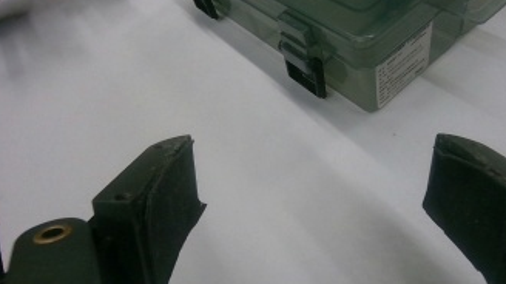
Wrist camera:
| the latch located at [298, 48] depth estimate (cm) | 15.6 |
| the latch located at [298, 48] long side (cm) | 3.9 |
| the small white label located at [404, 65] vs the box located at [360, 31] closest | box |
